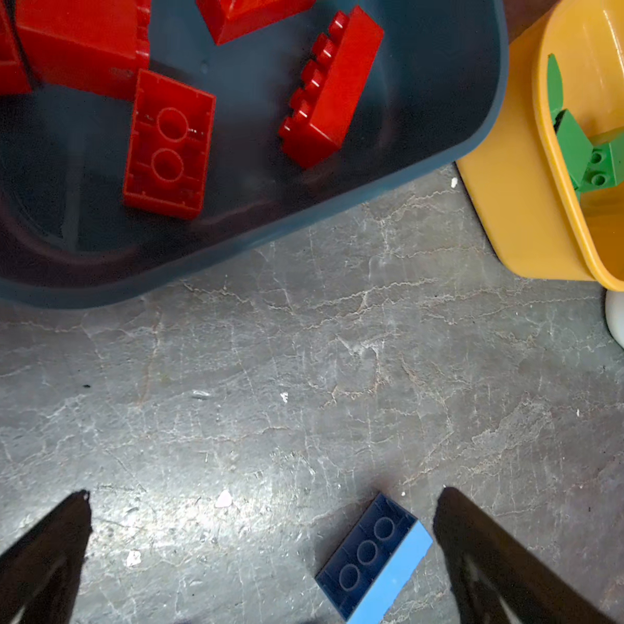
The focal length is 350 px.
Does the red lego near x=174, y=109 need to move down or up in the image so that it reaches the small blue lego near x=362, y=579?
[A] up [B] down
[B] down
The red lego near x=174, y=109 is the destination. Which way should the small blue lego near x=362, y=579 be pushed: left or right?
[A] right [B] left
[B] left
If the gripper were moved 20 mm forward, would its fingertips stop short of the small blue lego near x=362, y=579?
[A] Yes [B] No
[A] Yes
